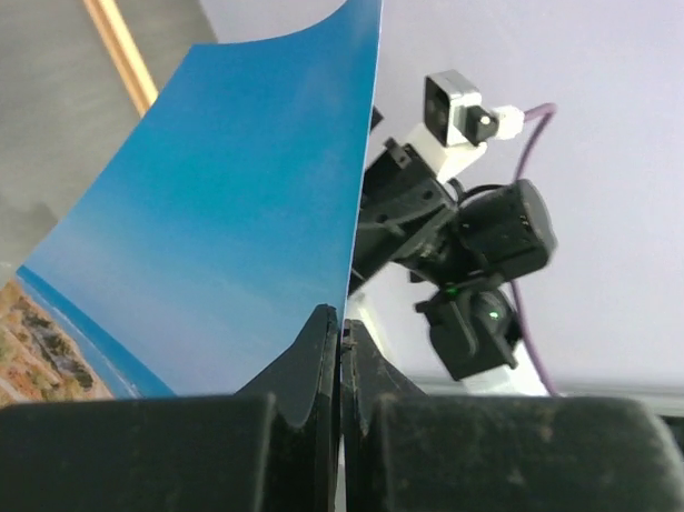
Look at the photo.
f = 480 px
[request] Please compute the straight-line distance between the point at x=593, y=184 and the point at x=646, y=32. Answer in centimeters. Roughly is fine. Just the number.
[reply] 17
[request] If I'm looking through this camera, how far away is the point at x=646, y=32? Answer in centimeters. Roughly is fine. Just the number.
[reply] 48
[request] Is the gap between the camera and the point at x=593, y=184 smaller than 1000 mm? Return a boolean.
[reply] true
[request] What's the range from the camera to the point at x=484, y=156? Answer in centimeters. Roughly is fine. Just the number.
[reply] 62
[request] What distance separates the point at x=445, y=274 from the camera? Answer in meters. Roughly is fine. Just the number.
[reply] 0.40
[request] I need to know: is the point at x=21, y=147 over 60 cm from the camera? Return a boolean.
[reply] false
